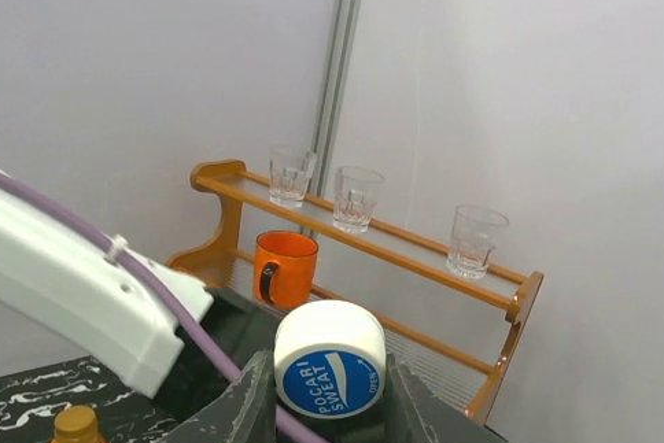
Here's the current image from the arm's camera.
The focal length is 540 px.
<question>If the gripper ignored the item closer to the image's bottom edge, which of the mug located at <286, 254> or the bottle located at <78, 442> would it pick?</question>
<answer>the mug</answer>
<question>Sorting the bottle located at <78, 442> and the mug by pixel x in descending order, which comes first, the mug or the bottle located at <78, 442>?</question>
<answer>the mug</answer>
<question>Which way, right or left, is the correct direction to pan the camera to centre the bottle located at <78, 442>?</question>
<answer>left</answer>
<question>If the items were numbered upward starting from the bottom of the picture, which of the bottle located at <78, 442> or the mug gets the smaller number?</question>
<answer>the bottle</answer>
